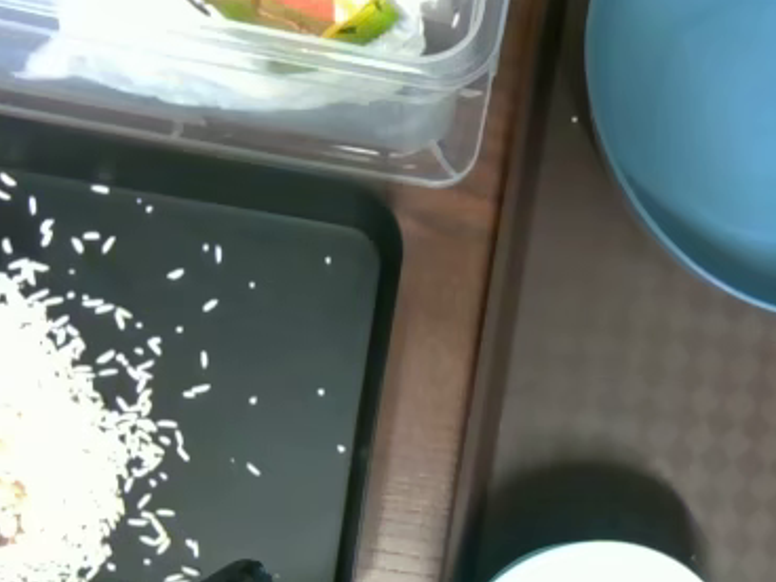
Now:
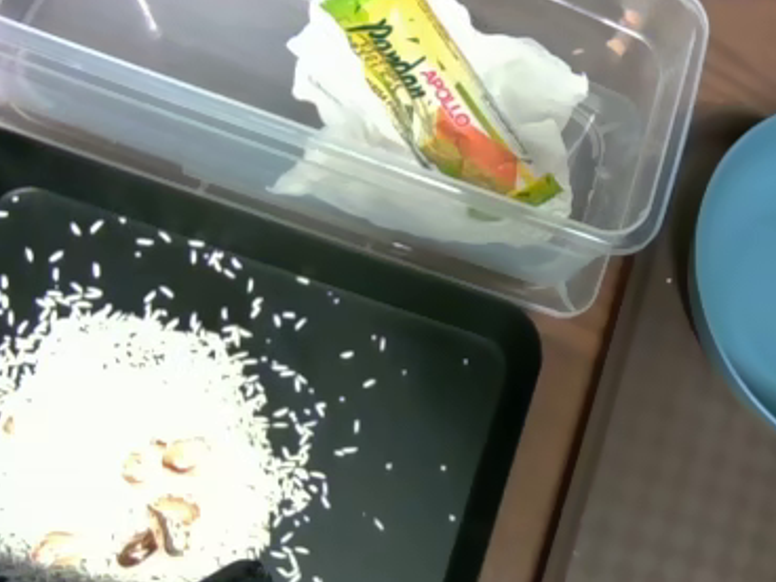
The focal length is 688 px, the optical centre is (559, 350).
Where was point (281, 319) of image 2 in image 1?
[82, 242]
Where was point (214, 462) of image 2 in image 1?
[27, 430]
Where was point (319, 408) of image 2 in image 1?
[153, 344]
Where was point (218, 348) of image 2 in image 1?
[8, 291]
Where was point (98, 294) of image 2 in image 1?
out of view
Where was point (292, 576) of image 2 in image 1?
[159, 543]
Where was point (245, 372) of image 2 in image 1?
[50, 314]
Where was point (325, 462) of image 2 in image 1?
[173, 408]
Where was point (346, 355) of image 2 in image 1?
[175, 275]
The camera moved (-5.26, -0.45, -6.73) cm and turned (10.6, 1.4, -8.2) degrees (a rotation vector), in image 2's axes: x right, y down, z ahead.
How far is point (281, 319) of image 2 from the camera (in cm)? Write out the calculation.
Same point in image 1: (82, 242)
Lens distortion: small
Without the rotation = (82, 242) rotated by (-10.6, -1.4, 8.2) degrees = (78, 301)
Shift in x = 78 - 281 = -203 px
Pixels from centre = 78 - 559 = -481 px
Depth = (focal length × move right - pixels from centre × move ahead) / shift = (688 × (-5.26) - (-481) × (-6.73)) / (-203) = (-3618.88 - 3237.13) / (-203) = -6856.01 / (-203) = 33.8 cm
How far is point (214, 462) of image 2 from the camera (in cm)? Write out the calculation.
Same point in image 1: (27, 430)
Lens distortion: too large to triangulate
Estimated depth ≈ 31.2 cm
